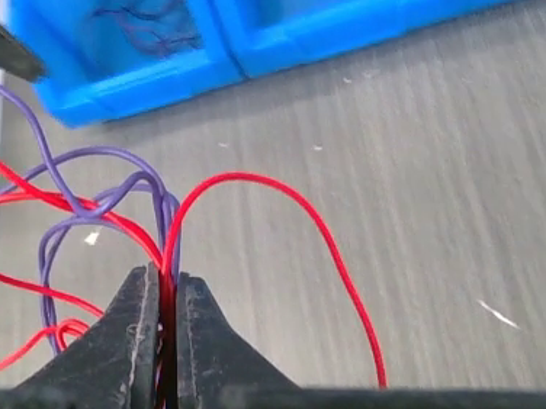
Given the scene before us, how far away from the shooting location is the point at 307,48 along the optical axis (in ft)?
1.472

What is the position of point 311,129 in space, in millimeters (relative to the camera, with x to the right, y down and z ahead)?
(26, -54, 465)

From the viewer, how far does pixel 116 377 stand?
0.081 m

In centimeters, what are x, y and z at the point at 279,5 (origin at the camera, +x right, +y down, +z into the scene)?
(0.3, -15.9, 50.7)

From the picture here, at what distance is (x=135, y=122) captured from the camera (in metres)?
0.515

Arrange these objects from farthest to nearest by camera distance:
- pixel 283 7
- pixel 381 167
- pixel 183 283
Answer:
pixel 283 7 > pixel 381 167 > pixel 183 283

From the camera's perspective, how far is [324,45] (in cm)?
45.0

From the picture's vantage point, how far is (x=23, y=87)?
22.34 inches

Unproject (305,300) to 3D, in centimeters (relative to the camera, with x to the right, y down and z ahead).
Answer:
(2.0, 6.4, 42.2)

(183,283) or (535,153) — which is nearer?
(183,283)

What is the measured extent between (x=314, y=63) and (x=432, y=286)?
0.620ft

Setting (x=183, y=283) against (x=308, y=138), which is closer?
(x=183, y=283)

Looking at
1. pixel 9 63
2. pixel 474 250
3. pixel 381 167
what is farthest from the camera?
pixel 381 167

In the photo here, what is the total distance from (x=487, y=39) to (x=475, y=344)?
0.676 feet

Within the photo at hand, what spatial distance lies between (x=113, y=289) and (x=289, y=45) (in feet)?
0.721

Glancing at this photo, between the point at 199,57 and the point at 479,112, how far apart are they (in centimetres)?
19.2

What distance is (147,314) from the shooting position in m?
0.111

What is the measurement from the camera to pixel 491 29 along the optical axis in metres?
0.453

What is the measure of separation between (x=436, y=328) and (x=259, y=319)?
0.111 metres

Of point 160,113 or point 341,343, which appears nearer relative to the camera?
point 341,343

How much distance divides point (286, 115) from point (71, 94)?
16.6 centimetres

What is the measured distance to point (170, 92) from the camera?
1.557 ft

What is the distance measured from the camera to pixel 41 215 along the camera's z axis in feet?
1.675
